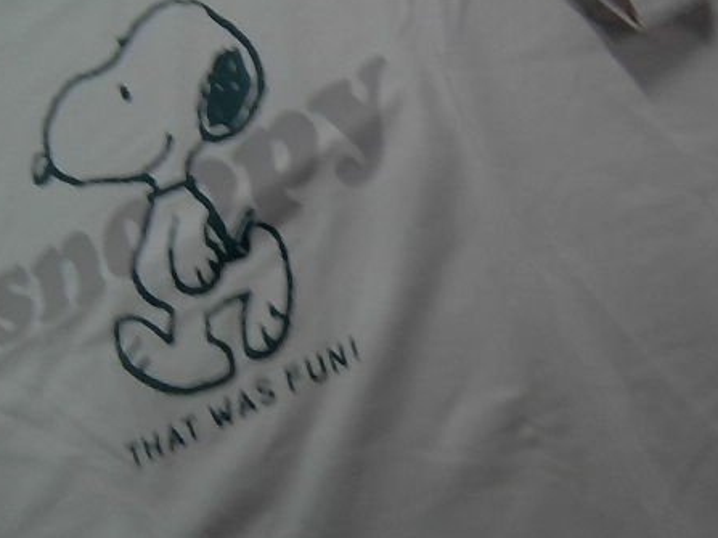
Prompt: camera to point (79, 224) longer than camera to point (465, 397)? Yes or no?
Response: yes

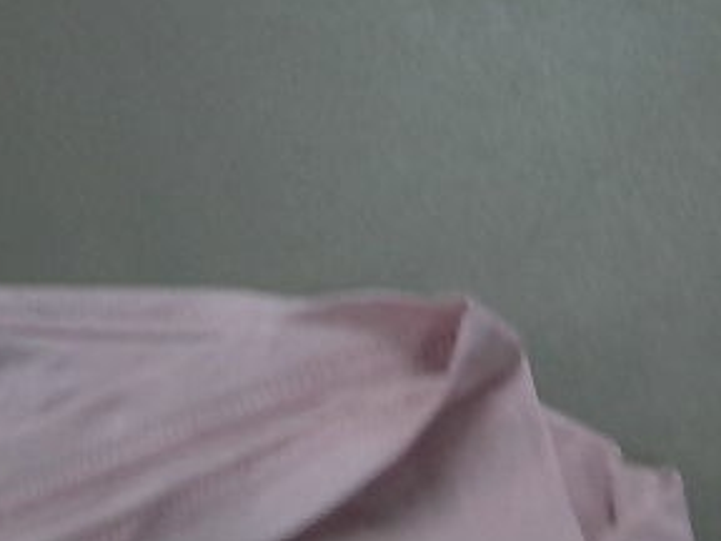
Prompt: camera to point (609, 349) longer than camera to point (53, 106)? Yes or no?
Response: no

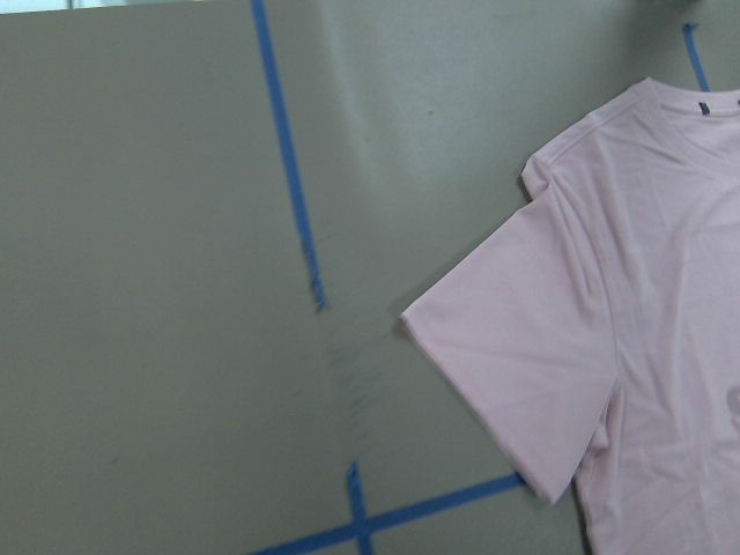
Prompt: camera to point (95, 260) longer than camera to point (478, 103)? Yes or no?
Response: no

